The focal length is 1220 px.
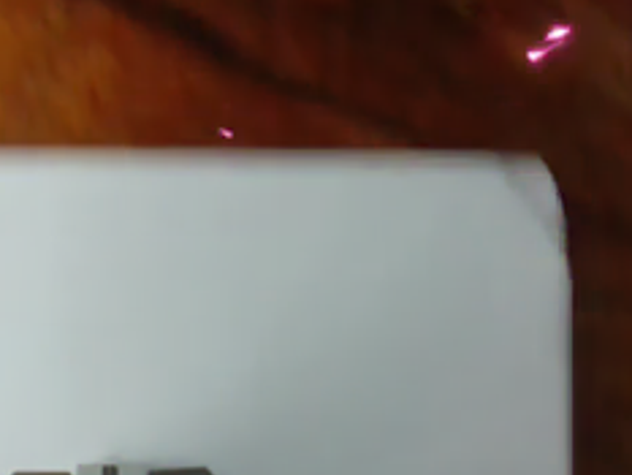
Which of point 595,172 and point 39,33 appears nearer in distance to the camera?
point 39,33

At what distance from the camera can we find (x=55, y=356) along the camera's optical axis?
0.28 metres

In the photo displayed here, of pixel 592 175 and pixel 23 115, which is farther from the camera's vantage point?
pixel 592 175

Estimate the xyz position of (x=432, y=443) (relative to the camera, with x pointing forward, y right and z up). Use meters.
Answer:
(0.299, 0.027, -0.048)

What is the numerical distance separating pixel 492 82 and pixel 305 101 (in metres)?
0.04

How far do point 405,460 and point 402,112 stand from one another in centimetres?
8.1

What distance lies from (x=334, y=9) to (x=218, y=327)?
0.08 metres

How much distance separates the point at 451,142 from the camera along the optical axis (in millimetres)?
294

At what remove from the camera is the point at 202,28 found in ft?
0.93

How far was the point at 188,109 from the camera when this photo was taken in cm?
28.4

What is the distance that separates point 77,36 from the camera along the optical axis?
27.9 cm

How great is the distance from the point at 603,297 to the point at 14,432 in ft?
0.46

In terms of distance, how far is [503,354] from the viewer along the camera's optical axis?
29.9 centimetres

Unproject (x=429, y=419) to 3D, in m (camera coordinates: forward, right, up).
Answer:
(0.298, 0.026, -0.042)

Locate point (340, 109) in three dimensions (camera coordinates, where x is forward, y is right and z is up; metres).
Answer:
(0.290, 0.006, 0.030)

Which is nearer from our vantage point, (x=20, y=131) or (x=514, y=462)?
(x=20, y=131)

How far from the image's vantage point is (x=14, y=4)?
27.6cm

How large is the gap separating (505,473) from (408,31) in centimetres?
10.6

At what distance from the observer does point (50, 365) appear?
0.28 meters

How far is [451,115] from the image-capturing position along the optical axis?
0.29 metres

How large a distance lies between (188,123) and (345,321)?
5.9 cm
